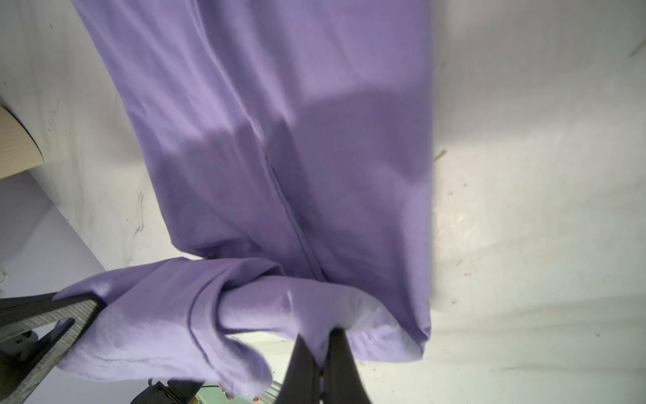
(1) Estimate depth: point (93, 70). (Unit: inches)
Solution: 8.3 inches
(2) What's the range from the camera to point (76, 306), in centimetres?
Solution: 16.2 centimetres
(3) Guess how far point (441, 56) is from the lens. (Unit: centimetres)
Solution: 9.2 centimetres
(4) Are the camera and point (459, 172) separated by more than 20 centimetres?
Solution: No
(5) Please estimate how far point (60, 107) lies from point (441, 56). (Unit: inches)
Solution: 16.6 inches
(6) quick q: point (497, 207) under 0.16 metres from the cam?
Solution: Yes
